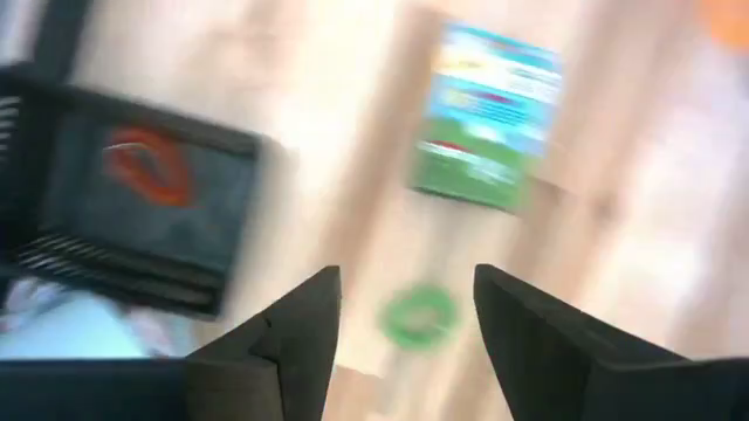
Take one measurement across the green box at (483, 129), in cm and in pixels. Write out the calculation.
Real span ≈ 10.9 cm
Endpoints: (467, 200), (506, 37)
Apparent span = √((506 − 467)² + (200 − 37)²) = 168 px
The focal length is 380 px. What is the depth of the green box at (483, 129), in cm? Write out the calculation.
Distance = focal length × real span / apparent span = 380 × 10.9 / 168 = 24.7 cm
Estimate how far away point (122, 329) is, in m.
0.194
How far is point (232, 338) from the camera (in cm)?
6.4
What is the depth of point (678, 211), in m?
0.292
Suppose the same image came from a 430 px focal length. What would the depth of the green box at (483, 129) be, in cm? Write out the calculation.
Distance = focal length × real span / apparent span = 430 × 10.9 / 168 = 27.9 cm
